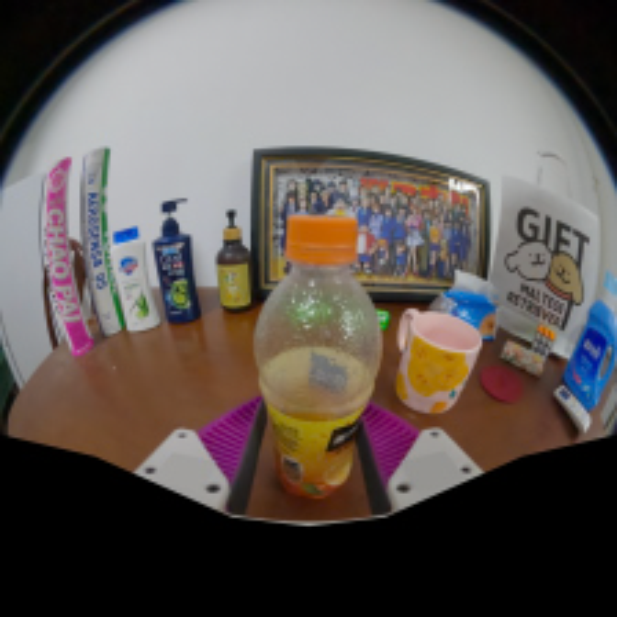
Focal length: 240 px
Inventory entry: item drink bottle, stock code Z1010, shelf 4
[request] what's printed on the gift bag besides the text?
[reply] It has two cartoon dogs on it, one white and one tan.
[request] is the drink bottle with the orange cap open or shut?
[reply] It's shut, with the cap on.
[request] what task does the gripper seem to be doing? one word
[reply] Grasping
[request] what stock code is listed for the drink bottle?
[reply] Z1010
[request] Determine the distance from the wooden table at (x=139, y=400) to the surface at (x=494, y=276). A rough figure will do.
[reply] 71 centimetres.
